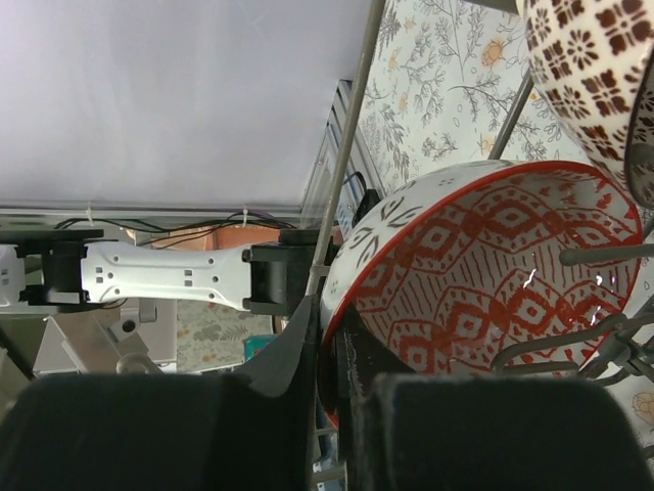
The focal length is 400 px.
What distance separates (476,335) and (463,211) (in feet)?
0.196

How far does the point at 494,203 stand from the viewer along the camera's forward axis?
0.511 ft

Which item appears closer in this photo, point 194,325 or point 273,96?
point 273,96

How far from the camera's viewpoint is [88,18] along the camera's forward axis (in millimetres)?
460

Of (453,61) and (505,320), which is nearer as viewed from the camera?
(505,320)

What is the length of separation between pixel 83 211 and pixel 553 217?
72.4 cm

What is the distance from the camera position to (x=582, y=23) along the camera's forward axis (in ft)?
0.257

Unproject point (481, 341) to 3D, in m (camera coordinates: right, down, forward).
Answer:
(0.070, 0.041, 0.181)

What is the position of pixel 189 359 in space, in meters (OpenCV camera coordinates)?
(-0.725, 0.571, 2.096)

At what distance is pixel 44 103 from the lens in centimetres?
53.2

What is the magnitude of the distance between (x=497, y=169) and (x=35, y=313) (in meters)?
0.493

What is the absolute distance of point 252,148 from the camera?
66.3 cm

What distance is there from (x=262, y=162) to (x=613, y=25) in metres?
0.651

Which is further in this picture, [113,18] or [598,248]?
[113,18]

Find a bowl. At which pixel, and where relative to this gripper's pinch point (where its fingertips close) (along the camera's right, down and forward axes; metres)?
[491,266], offset (0.072, -0.012, 0.026)

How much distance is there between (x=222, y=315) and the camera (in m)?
2.298

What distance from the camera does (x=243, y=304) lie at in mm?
383

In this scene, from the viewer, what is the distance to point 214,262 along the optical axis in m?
0.392
